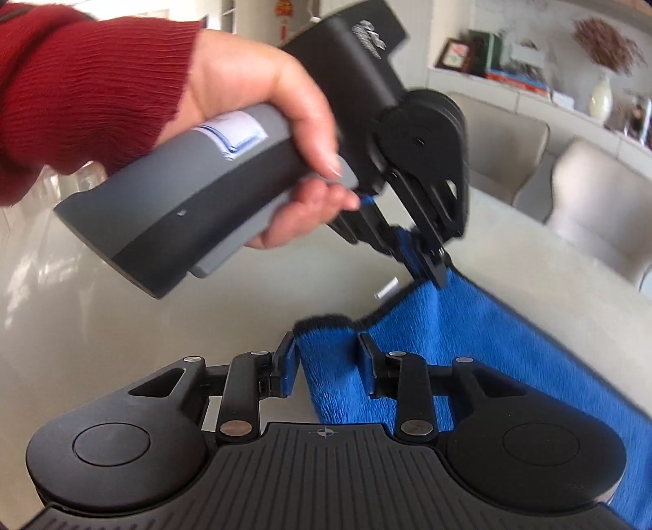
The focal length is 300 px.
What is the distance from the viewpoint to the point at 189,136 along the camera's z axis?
8.7cm

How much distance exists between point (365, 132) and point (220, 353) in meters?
0.150

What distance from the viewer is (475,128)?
829mm

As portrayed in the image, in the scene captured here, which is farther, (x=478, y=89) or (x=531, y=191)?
(x=478, y=89)

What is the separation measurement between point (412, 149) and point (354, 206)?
1.59 inches

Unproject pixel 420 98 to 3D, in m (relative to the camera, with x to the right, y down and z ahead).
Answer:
(0.038, -0.070, 0.106)

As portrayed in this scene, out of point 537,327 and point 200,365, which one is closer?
point 200,365

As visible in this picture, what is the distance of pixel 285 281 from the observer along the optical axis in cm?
23.6

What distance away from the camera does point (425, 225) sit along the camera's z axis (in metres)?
0.159

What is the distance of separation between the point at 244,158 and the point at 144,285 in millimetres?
53

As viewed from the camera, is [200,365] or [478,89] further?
[478,89]

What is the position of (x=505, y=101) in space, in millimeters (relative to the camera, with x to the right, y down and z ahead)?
(647, -612, 848)

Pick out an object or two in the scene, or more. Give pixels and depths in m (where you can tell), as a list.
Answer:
- pale vase [601,100]
- table [143,318]: 0.193 m
- ribbed red sleeve [82,94]
- blue towel [469,326]: 0.195 m

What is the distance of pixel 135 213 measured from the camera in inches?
3.01

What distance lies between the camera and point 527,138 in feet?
2.291

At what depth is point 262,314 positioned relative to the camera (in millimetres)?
207

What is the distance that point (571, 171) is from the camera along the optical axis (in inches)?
24.56

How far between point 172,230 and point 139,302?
6.31 inches
